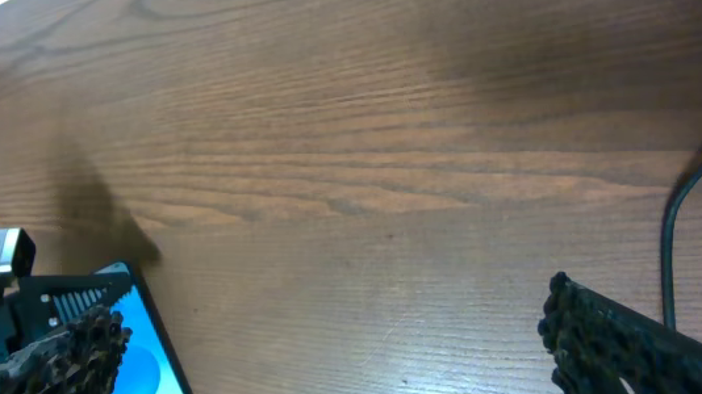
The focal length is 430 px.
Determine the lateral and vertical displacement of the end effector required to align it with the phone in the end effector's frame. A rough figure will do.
left: 14 centimetres, down: 24 centimetres
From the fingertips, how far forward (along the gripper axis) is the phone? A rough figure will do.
~17 centimetres
